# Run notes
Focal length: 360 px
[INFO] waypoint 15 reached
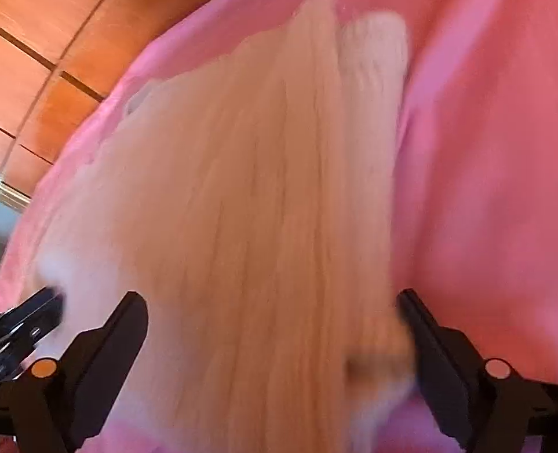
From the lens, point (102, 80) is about 0.608 metres away.
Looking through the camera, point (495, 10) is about 0.137 metres away.
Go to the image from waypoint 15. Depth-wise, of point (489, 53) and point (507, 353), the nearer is point (507, 353).
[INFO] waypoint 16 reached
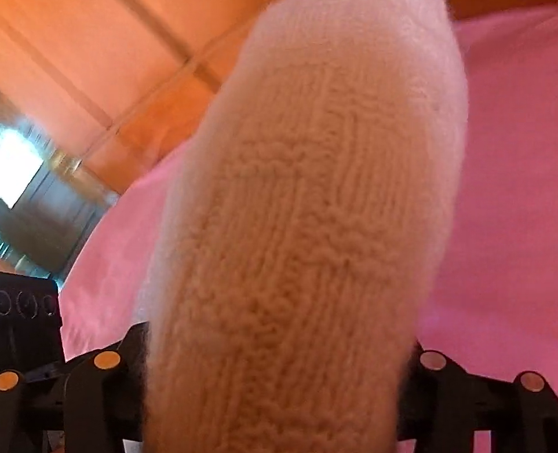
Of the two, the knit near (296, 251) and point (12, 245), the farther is point (12, 245).
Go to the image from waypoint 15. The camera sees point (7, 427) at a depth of 0.057 metres.
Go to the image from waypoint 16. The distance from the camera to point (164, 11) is 0.502 metres.
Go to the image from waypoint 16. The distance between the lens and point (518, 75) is 0.266 metres.
